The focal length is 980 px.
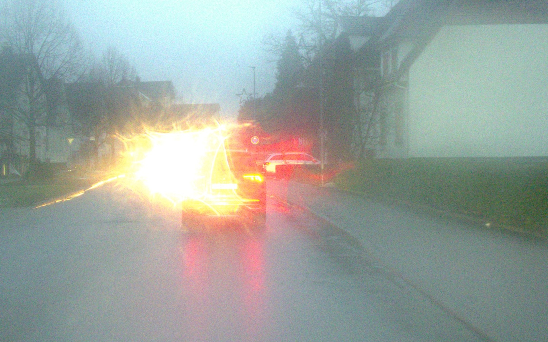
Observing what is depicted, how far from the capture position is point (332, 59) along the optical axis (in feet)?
145

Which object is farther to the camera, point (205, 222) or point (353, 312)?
point (205, 222)

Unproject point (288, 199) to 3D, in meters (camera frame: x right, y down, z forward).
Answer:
(0.30, 0.58, 19.94)

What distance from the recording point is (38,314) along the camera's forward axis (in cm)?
940

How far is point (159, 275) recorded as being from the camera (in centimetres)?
1256

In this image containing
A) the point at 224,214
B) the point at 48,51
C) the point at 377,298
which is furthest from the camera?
the point at 48,51

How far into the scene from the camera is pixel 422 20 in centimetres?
4476

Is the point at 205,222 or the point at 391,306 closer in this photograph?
the point at 391,306

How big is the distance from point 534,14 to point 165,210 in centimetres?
2724

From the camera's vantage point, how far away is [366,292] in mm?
11167

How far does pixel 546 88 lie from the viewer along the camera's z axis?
41978 mm

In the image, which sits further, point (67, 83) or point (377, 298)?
point (67, 83)

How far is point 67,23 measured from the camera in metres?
51.1

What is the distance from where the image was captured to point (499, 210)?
1783 centimetres

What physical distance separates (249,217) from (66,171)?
110 feet

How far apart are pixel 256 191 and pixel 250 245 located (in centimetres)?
109

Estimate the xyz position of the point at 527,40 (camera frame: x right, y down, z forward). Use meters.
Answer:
(10.84, -5.55, 41.96)

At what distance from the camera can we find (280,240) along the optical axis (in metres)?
18.2

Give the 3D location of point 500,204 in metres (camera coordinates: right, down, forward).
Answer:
(4.08, 0.60, 17.71)

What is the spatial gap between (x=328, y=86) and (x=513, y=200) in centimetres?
2696

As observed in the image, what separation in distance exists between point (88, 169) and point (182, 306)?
5580 cm

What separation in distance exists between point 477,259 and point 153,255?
4900mm

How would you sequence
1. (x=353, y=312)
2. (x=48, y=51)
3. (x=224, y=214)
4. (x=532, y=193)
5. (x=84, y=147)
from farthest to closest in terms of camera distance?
(x=84, y=147) > (x=48, y=51) > (x=224, y=214) > (x=532, y=193) > (x=353, y=312)
